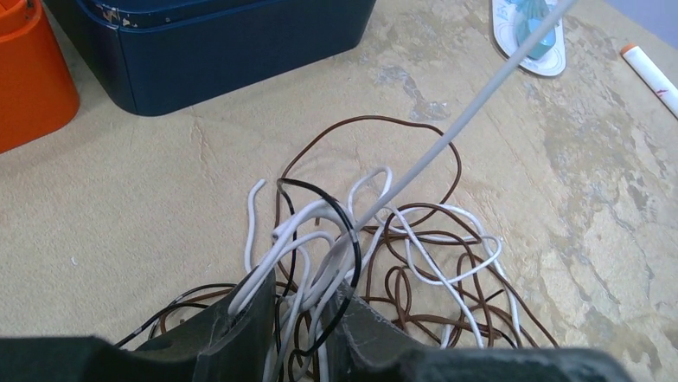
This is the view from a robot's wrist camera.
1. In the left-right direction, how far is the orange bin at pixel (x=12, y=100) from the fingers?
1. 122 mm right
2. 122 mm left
2. 122 mm left
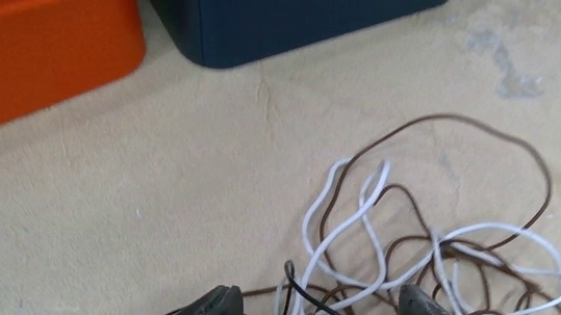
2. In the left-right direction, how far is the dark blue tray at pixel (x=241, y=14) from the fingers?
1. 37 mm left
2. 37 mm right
1. 37 mm left
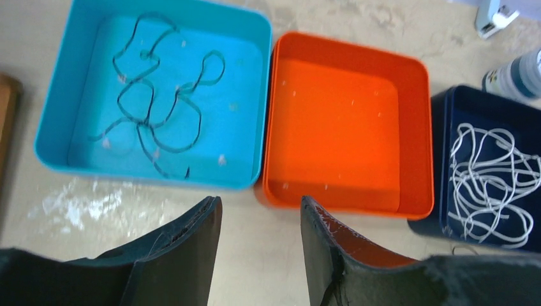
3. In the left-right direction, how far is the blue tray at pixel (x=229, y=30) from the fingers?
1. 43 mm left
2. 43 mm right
1. 43 mm left
